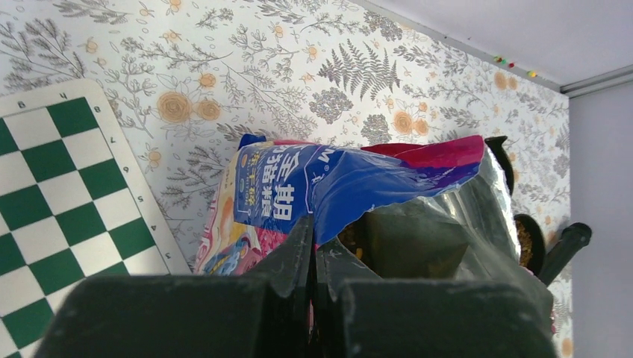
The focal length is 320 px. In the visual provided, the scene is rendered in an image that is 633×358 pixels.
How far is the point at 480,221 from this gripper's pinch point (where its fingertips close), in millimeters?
88

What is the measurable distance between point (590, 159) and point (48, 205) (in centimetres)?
101.2

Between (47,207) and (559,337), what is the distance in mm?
932

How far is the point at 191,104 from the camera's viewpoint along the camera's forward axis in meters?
0.406

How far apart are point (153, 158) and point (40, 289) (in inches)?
6.82

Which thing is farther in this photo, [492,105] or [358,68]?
[492,105]

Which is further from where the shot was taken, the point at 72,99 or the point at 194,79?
the point at 194,79

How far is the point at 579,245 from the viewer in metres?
0.679

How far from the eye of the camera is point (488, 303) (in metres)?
0.032

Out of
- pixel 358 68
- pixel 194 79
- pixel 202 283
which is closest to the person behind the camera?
pixel 202 283

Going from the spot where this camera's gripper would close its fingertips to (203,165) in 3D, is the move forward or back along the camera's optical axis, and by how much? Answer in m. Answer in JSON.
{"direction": "forward", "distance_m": 0.256}

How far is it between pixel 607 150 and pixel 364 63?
62.3 cm

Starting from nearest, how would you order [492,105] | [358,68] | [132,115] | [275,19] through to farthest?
[132,115]
[275,19]
[358,68]
[492,105]

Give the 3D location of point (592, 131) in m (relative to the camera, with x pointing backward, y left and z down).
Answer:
(-0.747, -0.646, -0.119)

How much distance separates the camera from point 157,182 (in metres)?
0.381

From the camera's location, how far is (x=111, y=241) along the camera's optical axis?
1.163 feet

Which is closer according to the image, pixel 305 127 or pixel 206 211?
pixel 206 211

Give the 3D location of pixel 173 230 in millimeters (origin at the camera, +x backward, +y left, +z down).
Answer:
(-384, 174, 58)

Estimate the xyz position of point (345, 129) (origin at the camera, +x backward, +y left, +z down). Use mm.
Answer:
(-500, -42, -82)

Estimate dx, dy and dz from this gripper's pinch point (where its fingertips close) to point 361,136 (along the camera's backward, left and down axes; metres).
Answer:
(-0.362, -0.072, -0.092)

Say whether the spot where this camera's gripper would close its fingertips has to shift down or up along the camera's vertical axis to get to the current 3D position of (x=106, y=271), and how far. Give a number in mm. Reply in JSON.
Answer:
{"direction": "down", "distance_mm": 80}

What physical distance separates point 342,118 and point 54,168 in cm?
36.8

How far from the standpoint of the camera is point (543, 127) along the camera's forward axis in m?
0.726

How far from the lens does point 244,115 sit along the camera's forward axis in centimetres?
43.3

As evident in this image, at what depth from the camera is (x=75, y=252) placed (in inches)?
13.37

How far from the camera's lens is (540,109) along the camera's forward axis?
0.727 metres

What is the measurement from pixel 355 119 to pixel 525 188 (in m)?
0.433
